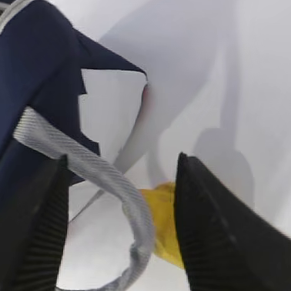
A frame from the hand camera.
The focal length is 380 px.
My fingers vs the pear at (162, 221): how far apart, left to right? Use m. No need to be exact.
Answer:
Looks like 0.03 m to the right.
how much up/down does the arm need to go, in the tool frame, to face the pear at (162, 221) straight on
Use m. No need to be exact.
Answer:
Shift 0.12 m down to line up.
